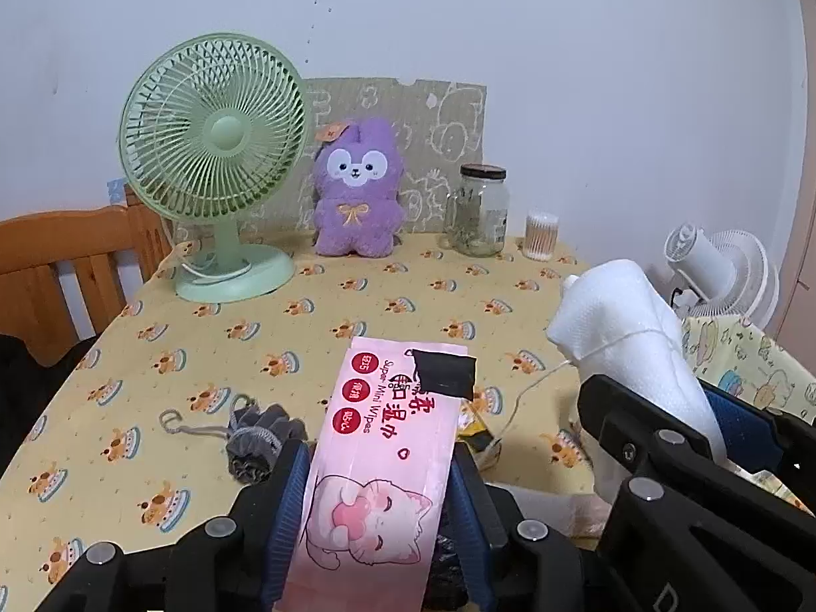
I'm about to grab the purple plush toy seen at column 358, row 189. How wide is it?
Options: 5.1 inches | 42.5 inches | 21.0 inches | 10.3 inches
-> 5.1 inches
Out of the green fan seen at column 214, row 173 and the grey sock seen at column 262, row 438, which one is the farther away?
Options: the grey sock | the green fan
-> the green fan
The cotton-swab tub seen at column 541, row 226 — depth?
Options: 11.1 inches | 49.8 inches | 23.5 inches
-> 23.5 inches
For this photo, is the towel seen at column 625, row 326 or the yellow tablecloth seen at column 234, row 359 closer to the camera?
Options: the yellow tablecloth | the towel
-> the towel
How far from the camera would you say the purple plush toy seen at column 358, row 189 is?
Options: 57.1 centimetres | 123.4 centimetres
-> 57.1 centimetres
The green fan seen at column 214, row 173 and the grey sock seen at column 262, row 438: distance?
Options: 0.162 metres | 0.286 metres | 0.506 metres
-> 0.286 metres
